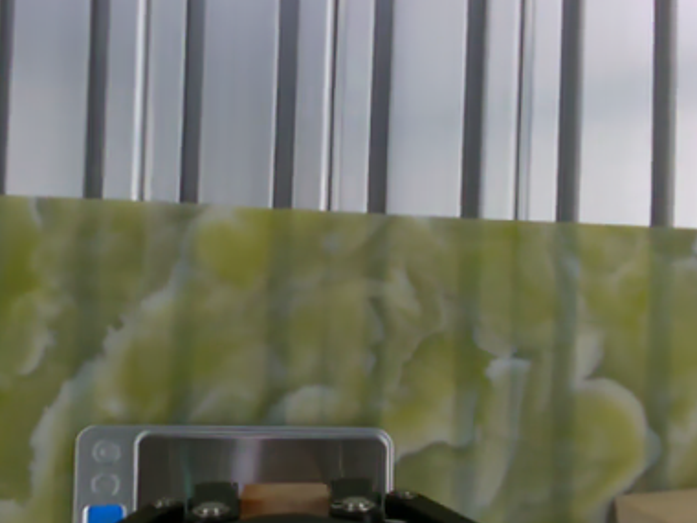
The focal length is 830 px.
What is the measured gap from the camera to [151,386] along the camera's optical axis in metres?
0.339

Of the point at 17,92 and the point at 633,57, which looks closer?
the point at 17,92

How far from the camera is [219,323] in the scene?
34.3cm

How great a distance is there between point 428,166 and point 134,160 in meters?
0.125

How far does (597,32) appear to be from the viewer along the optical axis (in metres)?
0.367

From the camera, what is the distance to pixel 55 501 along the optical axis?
332 mm

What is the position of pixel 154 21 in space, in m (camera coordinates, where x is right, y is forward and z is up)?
(-0.082, 0.351, 0.102)

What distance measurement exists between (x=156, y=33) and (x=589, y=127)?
0.619ft

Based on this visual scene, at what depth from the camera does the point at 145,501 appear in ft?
1.061

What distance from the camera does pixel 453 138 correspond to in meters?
0.359

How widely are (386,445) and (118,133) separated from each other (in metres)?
0.171

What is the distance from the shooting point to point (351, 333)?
13.69 inches

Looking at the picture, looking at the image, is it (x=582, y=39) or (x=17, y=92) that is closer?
(x=17, y=92)

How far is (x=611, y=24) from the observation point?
1.207 feet

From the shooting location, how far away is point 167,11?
0.352 meters

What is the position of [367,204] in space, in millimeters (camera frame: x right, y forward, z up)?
(8, 353, 24)

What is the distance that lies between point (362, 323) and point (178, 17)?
5.98 inches

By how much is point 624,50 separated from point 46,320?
0.887 ft

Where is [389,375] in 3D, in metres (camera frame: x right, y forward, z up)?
(0.017, 0.348, -0.048)

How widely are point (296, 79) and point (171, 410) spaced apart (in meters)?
0.149
